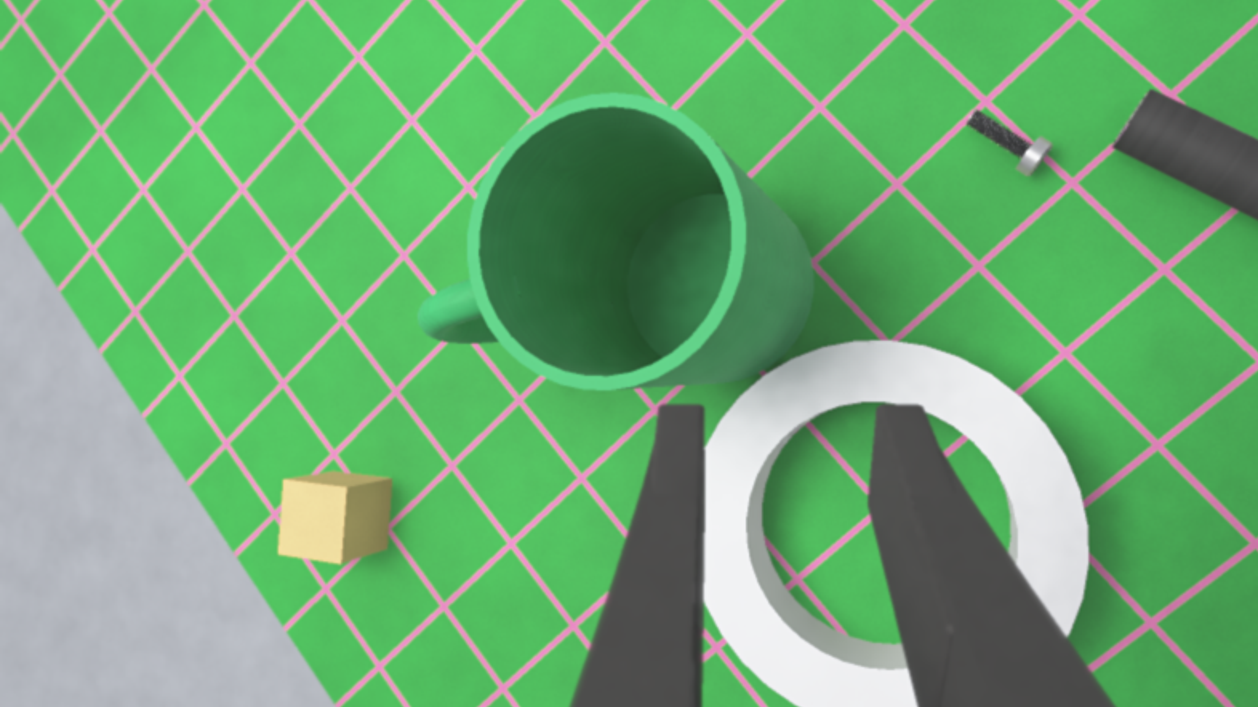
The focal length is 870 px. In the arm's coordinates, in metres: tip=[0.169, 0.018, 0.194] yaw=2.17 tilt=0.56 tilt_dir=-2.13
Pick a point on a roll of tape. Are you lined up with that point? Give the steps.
Roll of tape: pixel (745, 562)
Spot straight below the gripper: (870, 408)
Error right in the picture ≈ -0.035 m
Error up in the picture ≈ -0.045 m
Picture right, in the arm's axes = (cos(yaw), sin(yaw)) = (cos(2.17), sin(2.17)) = (-0.564, 0.826)
Picture up, in the arm's axes = (-sin(yaw), cos(yaw)) = (-0.826, -0.564)
Move = error right × picture right + error up × picture up = -0.035 × (-0.564, 0.826) + (-0.045) × (-0.826, -0.564) = (0.057, -0.004) m
Goal = tip + move = (0.169, 0.018) + (0.057, -0.004) = (0.226, 0.014) m
Distance to move = √(0.057² + (-0.004)²) = 0.057 m
Lined up (within 0.02 m)? 0.057 ≥ 0.02, so no
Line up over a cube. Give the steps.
Cube: pixel (335, 515)
Spot straight below the gripper: (870, 408)
Error right in the picture ≈ -0.178 m
Error up in the picture ≈ -0.038 m
Picture right, in the arm's axes = (cos(yaw), sin(yaw)) = (cos(2.17), sin(2.17)) = (-0.564, 0.826)
Picture up, in the arm's axes = (-sin(yaw), cos(yaw)) = (-0.826, -0.564)
Move = error right × picture right + error up × picture up = -0.178 × (-0.564, 0.826) + (-0.038) × (-0.826, -0.564) = (0.132, -0.126) m
Goal = tip + move = (0.169, 0.018) + (0.132, -0.126) = (0.301, -0.108) m
Distance to move = √(0.132² + (-0.126)²) = 0.182 m
Lined up before the move (within 0.02 m)? 0.182 ≥ 0.02, so no
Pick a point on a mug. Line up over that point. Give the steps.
Mug: pixel (626, 255)
Spot straight below the gripper: (870, 408)
Error right in the picture ≈ -0.078 m
Error up in the picture ≈ 0.050 m
Picture right, in the arm's axes = (cos(yaw), sin(yaw)) = (cos(2.17), sin(2.17)) = (-0.564, 0.826)
Picture up, in the arm's axes = (-sin(yaw), cos(yaw)) = (-0.826, -0.564)
Move = error right × picture right + error up × picture up = -0.078 × (-0.564, 0.826) + 0.050 × (-0.826, -0.564) = (0.003, -0.093) m
Goal = tip + move = (0.169, 0.018) + (0.003, -0.093) = (0.172, -0.075) m
Distance to move = √(0.003² + (-0.093)²) = 0.093 m
Lined up before the move (within 0.02 m)? 0.093 ≥ 0.02, so no
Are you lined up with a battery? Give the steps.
Battery: pixel (1242, 173)
Spot straight below the gripper: (870, 408)
Error right in the picture ≈ 0.098 m
Error up in the picture ≈ 0.064 m
Picture right, in the arm's axes = (cos(yaw), sin(yaw)) = (cos(2.17), sin(2.17)) = (-0.564, 0.826)
Picture up, in the arm's axes = (-sin(yaw), cos(yaw)) = (-0.826, -0.564)
Move = error right × picture right + error up × picture up = 0.098 × (-0.564, 0.826) + 0.064 × (-0.826, -0.564) = (-0.108, 0.045) m
Goal = tip + move = (0.169, 0.018) + (-0.108, 0.045) = (0.061, 0.063) m
Distance to move = √((-0.108)² + 0.045²) = 0.117 m
Lined up (within 0.02 m)? 0.117 ≥ 0.02, so no
